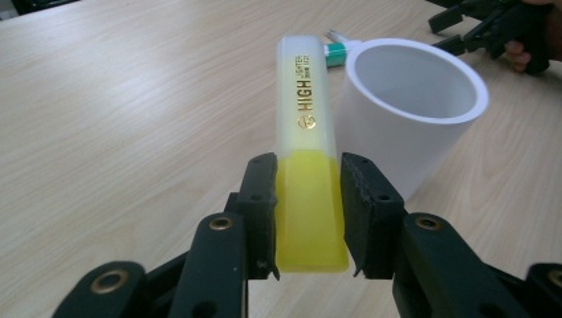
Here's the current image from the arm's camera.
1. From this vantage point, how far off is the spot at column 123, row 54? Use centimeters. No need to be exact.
33 cm
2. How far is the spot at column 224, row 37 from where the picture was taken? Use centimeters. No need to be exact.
37 cm
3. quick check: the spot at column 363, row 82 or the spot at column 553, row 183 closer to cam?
the spot at column 363, row 82
